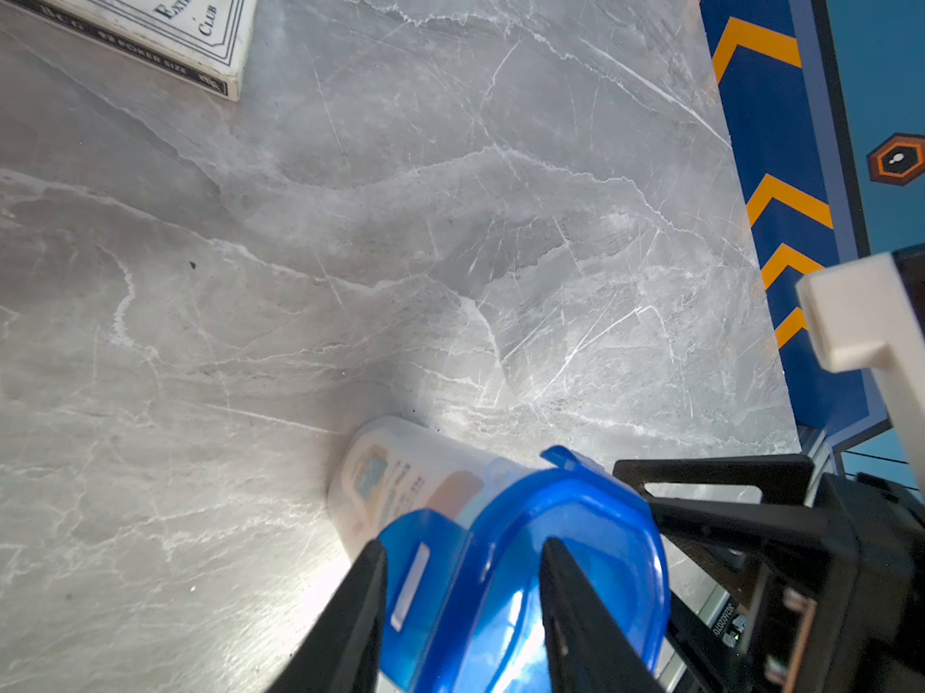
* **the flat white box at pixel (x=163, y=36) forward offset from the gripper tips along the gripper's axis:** 137 mm
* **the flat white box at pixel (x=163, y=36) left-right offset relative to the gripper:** 127 mm left
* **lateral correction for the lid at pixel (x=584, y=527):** 32 mm right
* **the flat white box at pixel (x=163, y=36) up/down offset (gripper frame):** 121 mm up
